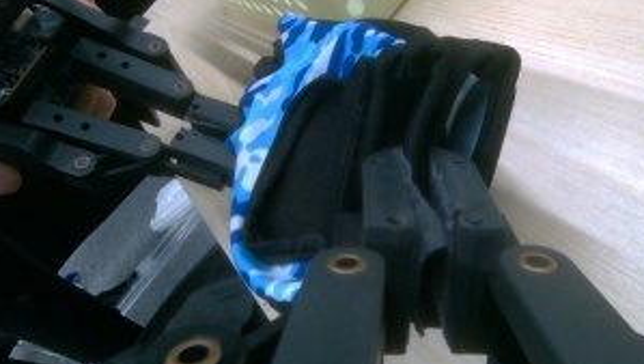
1. How far off is the spot at (425, 186) from whoever took this picture? Reply in plain English.
By my estimate, the spot at (425, 186) is 9.6 centimeters from the camera.
2. How much distance separates the camera from the spot at (345, 138)? Reply in plain English.
The spot at (345, 138) lies at roughly 11.4 centimeters from the camera.
3. Which one is closer up, the spot at (270, 341) or the spot at (16, 362)? Reply in plain English.
Checking the spot at (270, 341) against the spot at (16, 362), the one with less depth is the spot at (270, 341).
4. Tell me which of the spot at (518, 16) and the spot at (548, 164) is more distant from the lens. Reply in plain English.
Checking the spot at (518, 16) against the spot at (548, 164), the farther from the camera turns out to be the spot at (518, 16).
